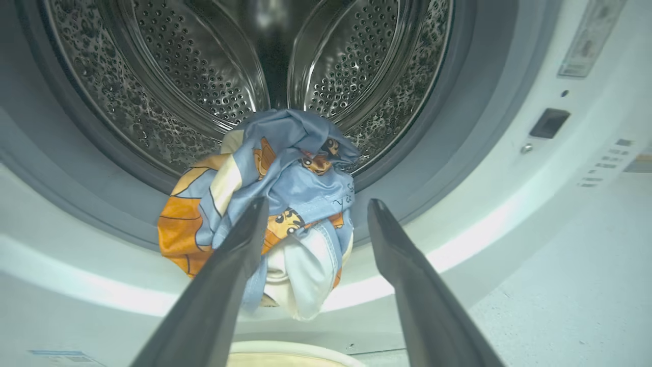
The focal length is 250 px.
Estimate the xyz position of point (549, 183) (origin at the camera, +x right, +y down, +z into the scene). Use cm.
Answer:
(18.9, 0.5, 20.3)

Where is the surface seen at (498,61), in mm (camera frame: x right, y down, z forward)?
(103, -68, 144)

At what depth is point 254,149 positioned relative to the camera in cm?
23.3

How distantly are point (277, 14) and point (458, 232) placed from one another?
0.414 metres

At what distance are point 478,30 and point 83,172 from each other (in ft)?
0.935

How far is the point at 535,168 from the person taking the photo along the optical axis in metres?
0.204

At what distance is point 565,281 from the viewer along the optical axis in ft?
2.187

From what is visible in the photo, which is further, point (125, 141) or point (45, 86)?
point (125, 141)

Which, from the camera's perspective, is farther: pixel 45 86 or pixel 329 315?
pixel 329 315

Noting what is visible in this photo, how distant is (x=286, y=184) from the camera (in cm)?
23.1

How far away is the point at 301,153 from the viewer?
9.98 inches

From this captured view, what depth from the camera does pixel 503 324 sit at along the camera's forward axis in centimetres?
55.3

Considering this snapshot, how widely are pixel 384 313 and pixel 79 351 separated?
0.415 meters

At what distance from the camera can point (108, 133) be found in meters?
0.221

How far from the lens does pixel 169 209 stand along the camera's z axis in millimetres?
219

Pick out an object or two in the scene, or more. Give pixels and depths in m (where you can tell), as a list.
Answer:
- steel drum [204,76]
- clothes [285,204]: 0.210 m

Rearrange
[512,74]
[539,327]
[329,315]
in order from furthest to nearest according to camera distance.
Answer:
1. [539,327]
2. [329,315]
3. [512,74]

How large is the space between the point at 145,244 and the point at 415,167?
24.2 centimetres
